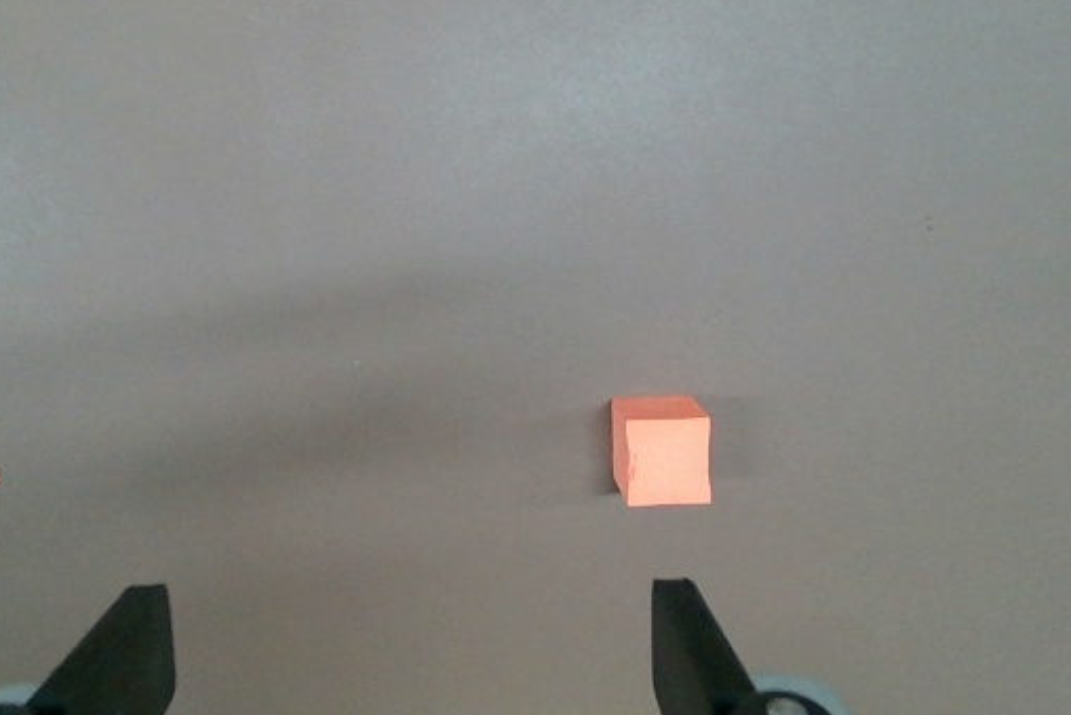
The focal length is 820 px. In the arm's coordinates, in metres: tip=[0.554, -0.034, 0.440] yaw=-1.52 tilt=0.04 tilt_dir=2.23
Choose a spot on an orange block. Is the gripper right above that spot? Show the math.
Orange block: at (660, 435)
Going straight down, the gripper lands at: (468, 291)
Offset right in the picture ≈ 0.134 m
Offset up in the picture ≈ -0.093 m
Picture right, in the arm's axes = (cos(yaw), sin(yaw)) = (cos(-1.52), sin(-1.52)) = (0.051, -0.999)
Picture up, in the arm's axes = (-sin(yaw), cos(yaw)) = (0.999, 0.051)
Move = offset right × picture right + offset up × picture up = 0.134 × (0.051, -0.999) + (-0.093) × (0.999, 0.051) = (-0.086, -0.139) m
Target = tip + move = (0.554, -0.034) + (-0.086, -0.139) = (0.468, -0.173) m
Length of the move = √((-0.086)² + (-0.139)²) = 0.163 m
Lined up (within 0.02 m)? 0.163 ≥ 0.02, so no
